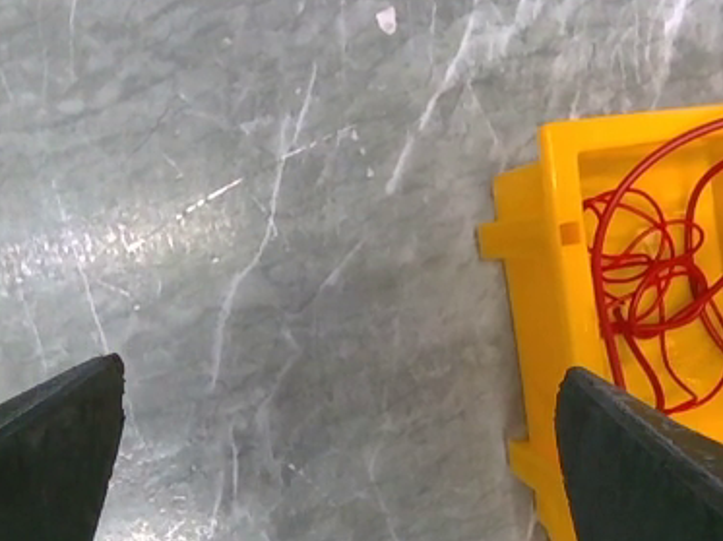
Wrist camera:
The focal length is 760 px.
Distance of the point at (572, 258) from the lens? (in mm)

The depth is 236 millimetres.

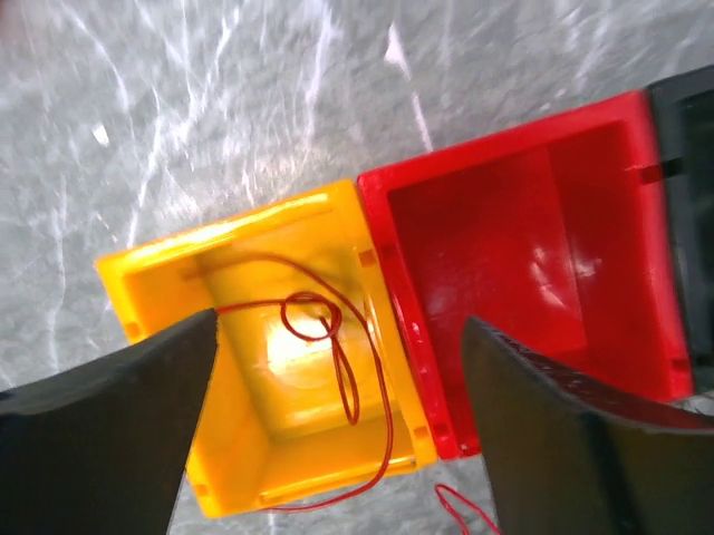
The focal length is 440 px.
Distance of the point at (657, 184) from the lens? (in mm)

The depth is 179 millimetres.

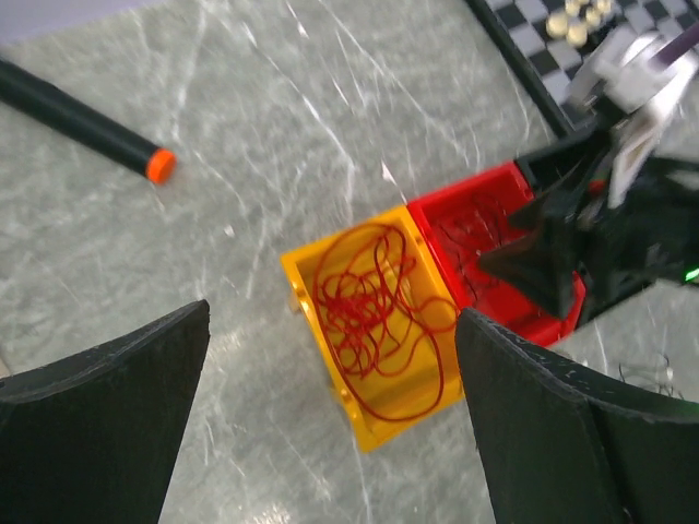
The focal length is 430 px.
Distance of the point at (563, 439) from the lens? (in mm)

The depth is 75 millimetres.

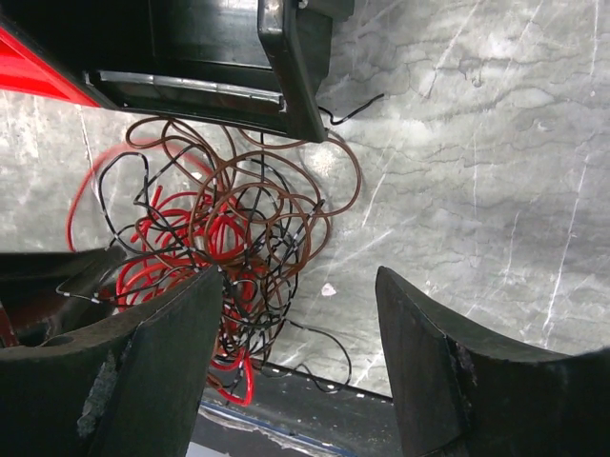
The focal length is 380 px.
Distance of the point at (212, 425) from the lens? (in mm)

The depth is 319 millimetres.

